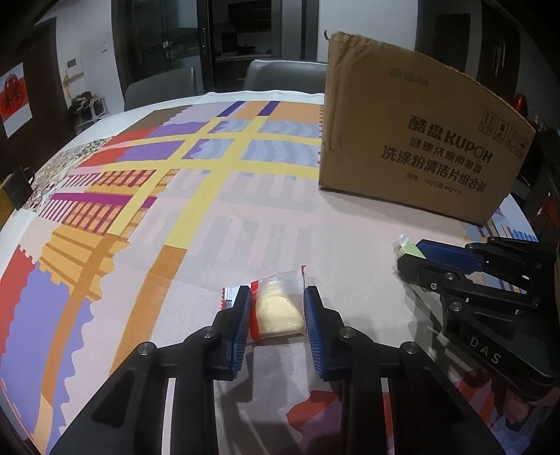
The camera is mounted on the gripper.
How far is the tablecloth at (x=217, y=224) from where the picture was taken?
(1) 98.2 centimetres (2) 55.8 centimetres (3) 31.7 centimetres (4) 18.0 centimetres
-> 4
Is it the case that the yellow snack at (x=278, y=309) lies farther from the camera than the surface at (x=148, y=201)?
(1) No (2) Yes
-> 1
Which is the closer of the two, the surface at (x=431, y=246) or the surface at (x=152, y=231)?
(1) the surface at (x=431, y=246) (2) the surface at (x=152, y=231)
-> 1
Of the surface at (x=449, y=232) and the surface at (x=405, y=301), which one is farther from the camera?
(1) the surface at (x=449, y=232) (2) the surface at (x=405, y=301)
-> 1
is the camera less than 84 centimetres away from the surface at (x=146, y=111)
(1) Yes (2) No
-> 1
